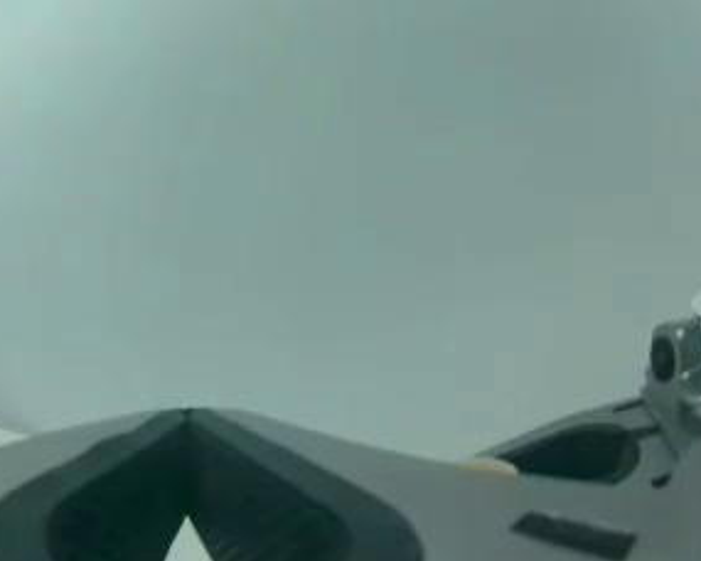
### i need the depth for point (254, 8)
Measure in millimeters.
420 mm

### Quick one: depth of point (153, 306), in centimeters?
43.9 cm

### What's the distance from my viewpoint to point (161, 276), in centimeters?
43.7 cm

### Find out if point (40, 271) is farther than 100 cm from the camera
nope

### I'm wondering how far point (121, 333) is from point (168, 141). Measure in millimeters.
281 mm

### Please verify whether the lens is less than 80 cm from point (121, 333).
yep

